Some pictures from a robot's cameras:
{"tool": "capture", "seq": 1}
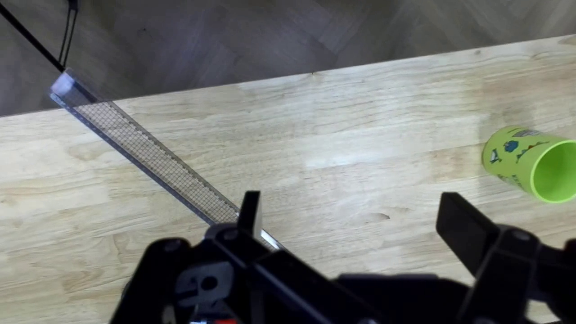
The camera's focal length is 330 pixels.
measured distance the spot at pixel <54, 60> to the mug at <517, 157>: 107.9 centimeters.
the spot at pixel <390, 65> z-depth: 45.2 centimeters.
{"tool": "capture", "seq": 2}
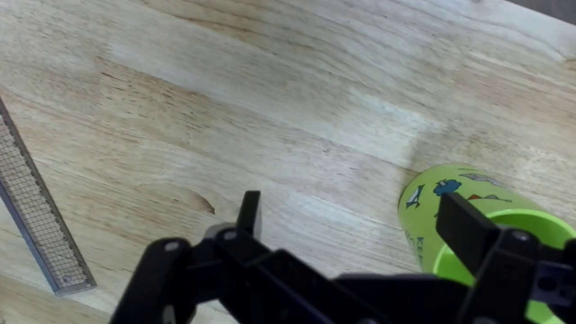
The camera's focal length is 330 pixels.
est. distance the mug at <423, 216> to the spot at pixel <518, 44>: 14.7 centimeters.
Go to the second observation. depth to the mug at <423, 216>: 22.7 centimeters.
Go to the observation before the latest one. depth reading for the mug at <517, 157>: 43.5 centimeters.
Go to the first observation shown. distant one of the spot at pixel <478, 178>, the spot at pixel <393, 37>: The spot at pixel <393, 37>.
